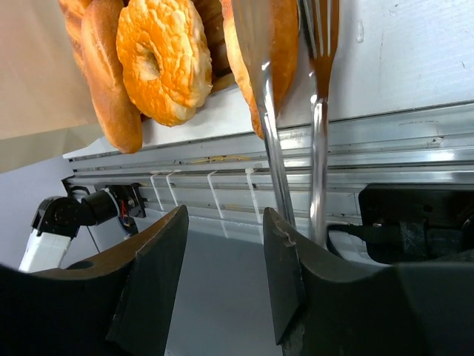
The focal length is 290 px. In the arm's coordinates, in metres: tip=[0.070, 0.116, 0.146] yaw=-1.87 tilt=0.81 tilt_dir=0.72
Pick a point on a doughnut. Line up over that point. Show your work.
Doughnut: pixel (164, 53)
Where the gripper would land: (347, 139)
Offset right in the picture ≈ -0.166 m
Offset up in the picture ≈ 0.062 m
Picture right, in the arm's axes = (cos(yaw), sin(yaw)) = (cos(-1.87), sin(-1.87)) = (-0.295, -0.956)
Picture up, in the arm's axes = (-sin(yaw), cos(yaw)) = (0.956, -0.295)
Move = offset right * picture right + offset up * picture up = -0.166 * (-0.295, -0.956) + 0.062 * (0.956, -0.295) = (0.108, 0.140) m
Goal = tip + move = (0.070, 0.116) + (0.108, 0.140) = (0.178, 0.256) m
Distance to move = sqrt(0.108^2 + 0.140^2) = 0.177 m
Lined up before moving (within 0.02 m)? 0.177 >= 0.02, so no
